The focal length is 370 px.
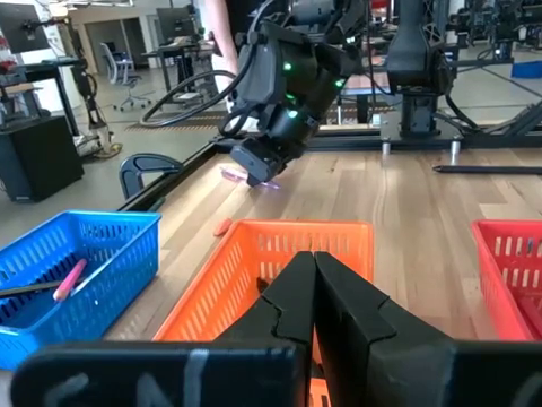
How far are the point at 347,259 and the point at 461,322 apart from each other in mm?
92

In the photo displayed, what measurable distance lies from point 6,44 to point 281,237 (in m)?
4.154

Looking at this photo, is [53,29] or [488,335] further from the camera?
[53,29]

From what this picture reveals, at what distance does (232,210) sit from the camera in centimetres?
46.2

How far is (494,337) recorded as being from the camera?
0.782 ft

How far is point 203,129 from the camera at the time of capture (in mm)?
4236

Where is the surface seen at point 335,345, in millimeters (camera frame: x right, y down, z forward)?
(14, 30, 77)

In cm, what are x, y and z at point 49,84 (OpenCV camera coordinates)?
(-225.0, -121.0, 377.8)

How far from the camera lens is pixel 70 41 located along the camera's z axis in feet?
13.239

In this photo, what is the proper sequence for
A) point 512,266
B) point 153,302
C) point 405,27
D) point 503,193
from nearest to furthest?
point 512,266
point 153,302
point 503,193
point 405,27

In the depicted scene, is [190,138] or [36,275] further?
[190,138]

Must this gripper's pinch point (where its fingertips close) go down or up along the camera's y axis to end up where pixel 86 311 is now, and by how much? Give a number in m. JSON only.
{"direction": "down", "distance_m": 0.056}

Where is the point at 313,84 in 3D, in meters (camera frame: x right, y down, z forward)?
(0.045, -0.127, 0.389)

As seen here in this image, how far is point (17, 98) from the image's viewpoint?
346.9 centimetres

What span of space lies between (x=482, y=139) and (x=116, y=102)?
5363 millimetres

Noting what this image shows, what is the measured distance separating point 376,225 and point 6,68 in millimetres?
4138

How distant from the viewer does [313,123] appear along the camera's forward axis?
16.52 inches

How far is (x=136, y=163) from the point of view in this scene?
569 mm

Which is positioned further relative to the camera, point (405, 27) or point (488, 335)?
point (405, 27)

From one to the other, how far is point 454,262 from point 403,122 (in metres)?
0.347

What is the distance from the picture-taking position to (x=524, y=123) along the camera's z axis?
0.541m

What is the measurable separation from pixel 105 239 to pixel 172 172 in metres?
0.221

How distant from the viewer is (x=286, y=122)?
41.8cm

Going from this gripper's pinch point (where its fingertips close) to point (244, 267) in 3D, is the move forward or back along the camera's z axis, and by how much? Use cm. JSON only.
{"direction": "forward", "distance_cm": 19.1}

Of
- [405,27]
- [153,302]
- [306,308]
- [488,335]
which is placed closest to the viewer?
[306,308]

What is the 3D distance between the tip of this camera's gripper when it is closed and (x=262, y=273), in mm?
206

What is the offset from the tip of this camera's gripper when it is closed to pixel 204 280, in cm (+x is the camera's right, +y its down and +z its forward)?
(-5.8, 3.2, 13.7)
